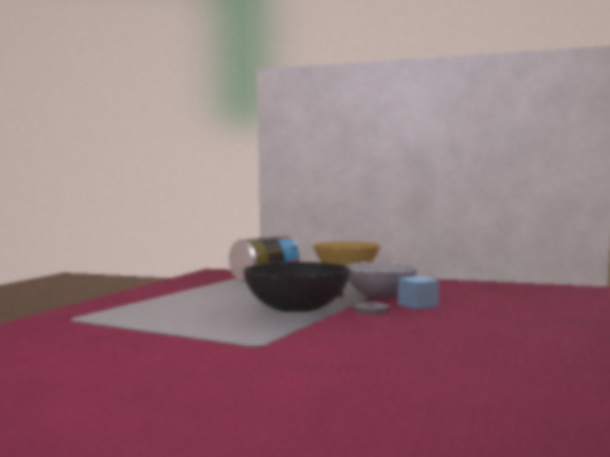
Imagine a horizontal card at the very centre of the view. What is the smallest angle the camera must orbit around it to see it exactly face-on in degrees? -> 86
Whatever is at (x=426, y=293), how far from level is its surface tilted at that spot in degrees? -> 90
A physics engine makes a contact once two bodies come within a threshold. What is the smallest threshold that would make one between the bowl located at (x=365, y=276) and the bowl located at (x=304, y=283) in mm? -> 25
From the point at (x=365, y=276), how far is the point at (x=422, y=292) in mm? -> 90
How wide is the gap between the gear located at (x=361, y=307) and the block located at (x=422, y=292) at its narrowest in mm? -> 34
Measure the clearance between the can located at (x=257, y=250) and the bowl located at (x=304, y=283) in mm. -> 132
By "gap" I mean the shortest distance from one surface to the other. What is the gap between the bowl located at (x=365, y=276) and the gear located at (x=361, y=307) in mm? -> 44
